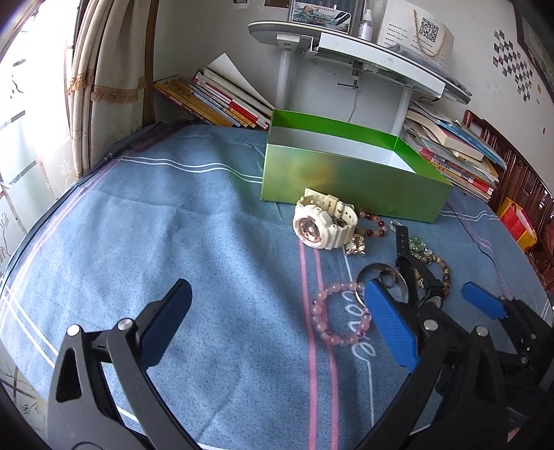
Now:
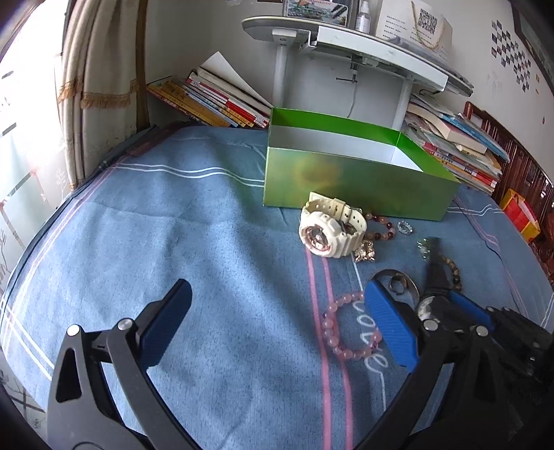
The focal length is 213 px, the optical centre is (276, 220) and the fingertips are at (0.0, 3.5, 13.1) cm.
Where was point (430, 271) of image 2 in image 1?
[420, 269]
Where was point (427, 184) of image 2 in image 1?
[421, 186]
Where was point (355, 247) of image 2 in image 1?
[346, 240]
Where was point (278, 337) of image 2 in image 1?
[269, 319]
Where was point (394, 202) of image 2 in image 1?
[388, 202]
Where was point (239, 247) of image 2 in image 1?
[235, 235]
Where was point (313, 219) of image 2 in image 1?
[307, 211]
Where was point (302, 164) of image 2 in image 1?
[299, 162]
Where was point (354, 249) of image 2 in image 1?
[345, 242]
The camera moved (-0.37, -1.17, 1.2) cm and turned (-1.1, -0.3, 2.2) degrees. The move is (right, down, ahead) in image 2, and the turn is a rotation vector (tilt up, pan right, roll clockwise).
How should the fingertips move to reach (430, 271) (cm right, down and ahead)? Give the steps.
In image 1: (420, 269)
Lens distortion: too large to triangulate
Depth by eye ≈ 15.5 cm
Right of the camera ≈ 14.2 cm
Down from the camera ≈ 4.8 cm
Offset = (right, down, depth) − fingertips = (14.2, 4.8, 15.5) − (0.0, 3.5, 13.1) = (14.2, 1.3, 2.4) cm
Is that point where the fingertips would close? no
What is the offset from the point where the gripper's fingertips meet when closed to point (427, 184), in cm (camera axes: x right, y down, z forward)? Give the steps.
In image 1: (421, 186)
Lens distortion: too large to triangulate
Depth by eye ≈ 21.7 cm
Right of the camera ≈ 18.9 cm
Down from the camera ≈ -4.5 cm
Offset = (right, down, depth) − fingertips = (18.9, -4.5, 21.7) − (0.0, 3.5, 13.1) = (18.9, -8.0, 8.6) cm
Is that point where the fingertips would close? no
